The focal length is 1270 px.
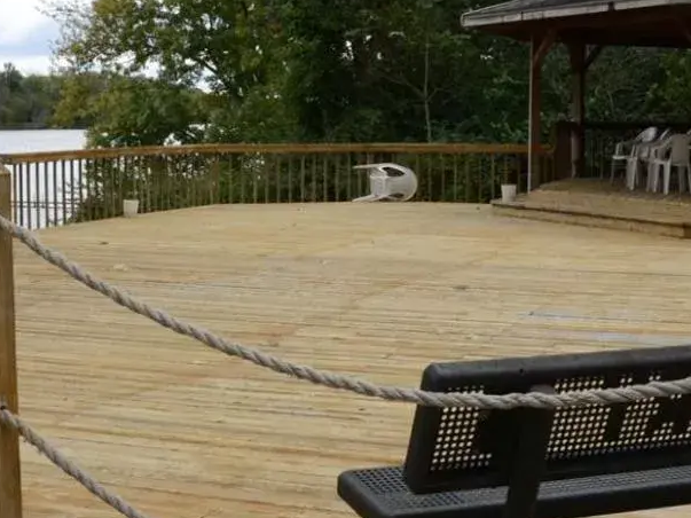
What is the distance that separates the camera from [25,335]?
6620 mm

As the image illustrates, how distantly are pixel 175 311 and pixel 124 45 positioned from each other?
18662 mm

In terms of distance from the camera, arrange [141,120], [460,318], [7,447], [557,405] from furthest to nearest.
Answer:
[141,120], [460,318], [7,447], [557,405]

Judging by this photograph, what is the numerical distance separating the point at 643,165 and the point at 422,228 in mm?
4213

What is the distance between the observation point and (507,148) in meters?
16.0

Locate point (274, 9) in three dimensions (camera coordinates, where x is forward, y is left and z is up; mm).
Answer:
(21819, 1240, 4344)

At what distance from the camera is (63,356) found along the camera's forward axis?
6040mm

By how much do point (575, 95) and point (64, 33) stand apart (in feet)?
46.1

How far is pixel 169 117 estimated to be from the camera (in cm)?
2395

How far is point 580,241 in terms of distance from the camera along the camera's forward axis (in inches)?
450

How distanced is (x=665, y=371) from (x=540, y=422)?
258 millimetres

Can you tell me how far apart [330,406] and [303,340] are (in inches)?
53.5

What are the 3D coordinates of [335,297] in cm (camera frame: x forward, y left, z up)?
(787, 7, -23)

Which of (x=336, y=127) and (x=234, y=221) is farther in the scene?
(x=336, y=127)

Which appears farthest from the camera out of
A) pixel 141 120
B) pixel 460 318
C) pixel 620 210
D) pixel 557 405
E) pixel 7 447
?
pixel 141 120

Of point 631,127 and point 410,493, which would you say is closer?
point 410,493

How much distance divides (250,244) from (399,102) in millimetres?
11662

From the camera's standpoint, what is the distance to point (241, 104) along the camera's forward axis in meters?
23.6

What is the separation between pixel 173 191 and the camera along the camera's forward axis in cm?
1524

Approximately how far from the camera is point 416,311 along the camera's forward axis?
7.31m

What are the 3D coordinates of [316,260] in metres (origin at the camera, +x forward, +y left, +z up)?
(9.72, 0.23, -0.01)

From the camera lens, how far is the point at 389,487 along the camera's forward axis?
2.64m

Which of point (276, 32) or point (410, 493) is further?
point (276, 32)
